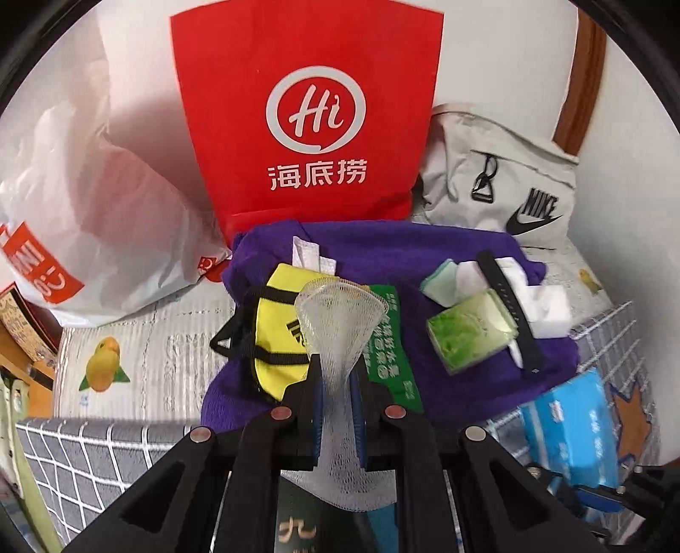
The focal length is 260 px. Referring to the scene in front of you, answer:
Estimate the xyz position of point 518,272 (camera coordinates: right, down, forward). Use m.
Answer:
(0.184, -0.023, 0.216)

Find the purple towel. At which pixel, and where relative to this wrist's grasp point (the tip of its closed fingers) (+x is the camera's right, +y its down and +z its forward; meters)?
(425,243), offset (0.105, -0.096, 0.156)

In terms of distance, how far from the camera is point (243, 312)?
193 millimetres

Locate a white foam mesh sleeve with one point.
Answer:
[340,315]

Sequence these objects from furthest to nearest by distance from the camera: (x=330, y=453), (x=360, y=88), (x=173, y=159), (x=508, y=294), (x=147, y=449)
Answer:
(x=173, y=159)
(x=508, y=294)
(x=360, y=88)
(x=147, y=449)
(x=330, y=453)

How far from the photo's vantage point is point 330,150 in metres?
0.216

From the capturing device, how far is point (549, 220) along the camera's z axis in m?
0.290

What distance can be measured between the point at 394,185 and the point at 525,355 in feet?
0.729

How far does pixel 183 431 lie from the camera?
16.0 centimetres

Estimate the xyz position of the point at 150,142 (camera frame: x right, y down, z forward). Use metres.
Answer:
(-0.237, -0.196, 0.228)

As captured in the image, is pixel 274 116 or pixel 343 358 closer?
pixel 343 358

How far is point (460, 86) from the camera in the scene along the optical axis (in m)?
0.279

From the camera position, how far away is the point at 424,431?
0.062 metres

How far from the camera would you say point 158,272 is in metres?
0.212

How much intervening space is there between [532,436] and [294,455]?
0.242 metres

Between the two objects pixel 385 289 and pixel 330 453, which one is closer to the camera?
pixel 330 453

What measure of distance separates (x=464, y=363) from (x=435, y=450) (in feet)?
0.546

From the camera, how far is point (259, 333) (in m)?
0.184

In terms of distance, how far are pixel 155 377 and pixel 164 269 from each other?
0.348ft
